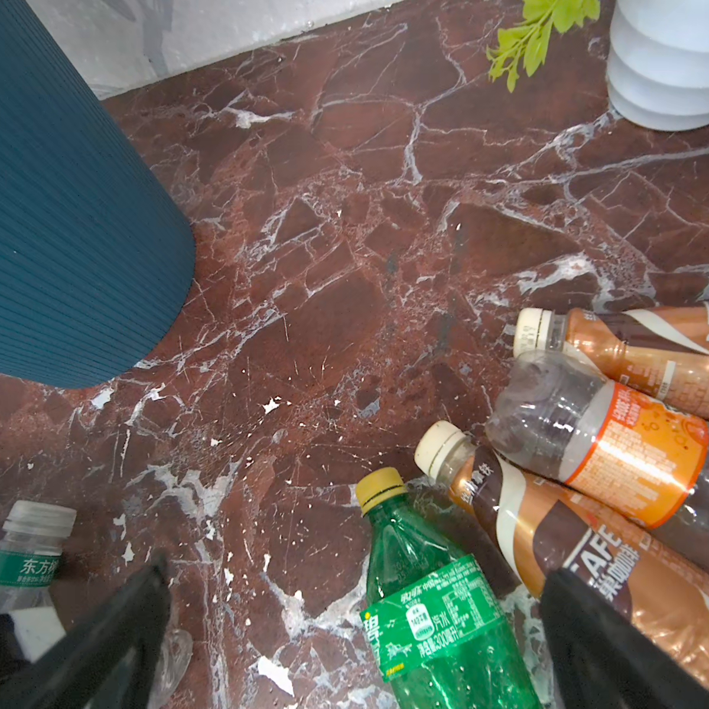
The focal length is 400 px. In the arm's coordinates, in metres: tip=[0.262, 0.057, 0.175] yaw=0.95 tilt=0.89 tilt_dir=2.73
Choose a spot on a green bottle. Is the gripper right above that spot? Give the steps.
Green bottle: at (441, 613)
Where the gripper would land: (413, 557)
Offset right in the image ≈ 0.013 m
Offset up in the image ≈ -0.024 m
Image right, in the arm's axes = (cos(yaw), sin(yaw)) = (cos(0.95), sin(0.95)) = (0.582, 0.813)
Image up, in the arm's axes = (-sin(yaw), cos(yaw)) = (-0.813, 0.582)
Move = offset right · image right + offset up · image up = 0.013 · (0.582, 0.813) + (-0.024) · (-0.813, 0.582) = (0.027, -0.003) m
Goal = tip + move = (0.262, 0.057) + (0.027, -0.003) = (0.289, 0.054) m
Length of the move = √(0.027² + (-0.003)²) = 0.027 m
Lined up (within 0.02 m)? 0.027 ≥ 0.02, so no
